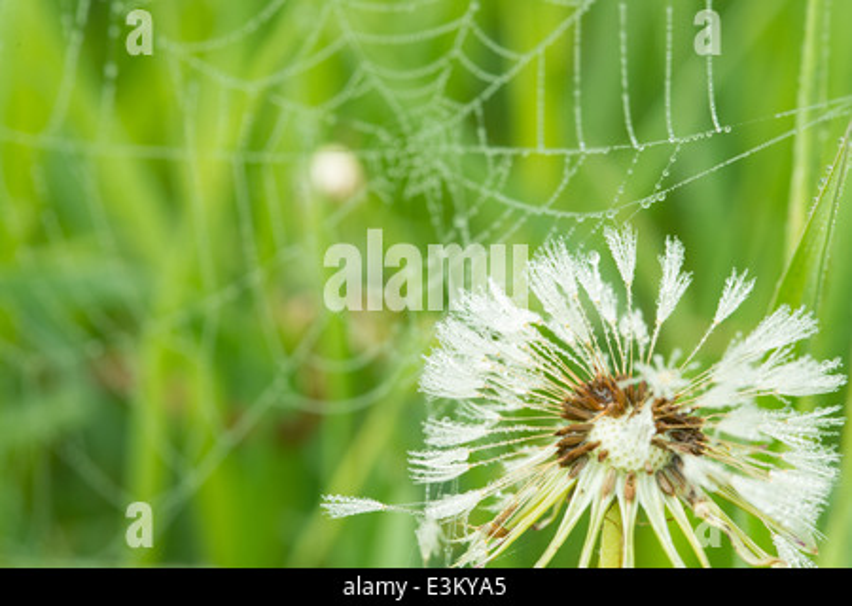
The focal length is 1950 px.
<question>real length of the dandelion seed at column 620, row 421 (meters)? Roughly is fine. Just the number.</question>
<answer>0.05</answer>
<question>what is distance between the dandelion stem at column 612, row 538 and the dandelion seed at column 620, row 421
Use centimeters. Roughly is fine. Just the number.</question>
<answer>1</answer>
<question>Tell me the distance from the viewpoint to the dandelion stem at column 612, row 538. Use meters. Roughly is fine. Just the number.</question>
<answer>0.19</answer>
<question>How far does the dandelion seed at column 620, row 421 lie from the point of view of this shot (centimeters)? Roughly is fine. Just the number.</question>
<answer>19</answer>
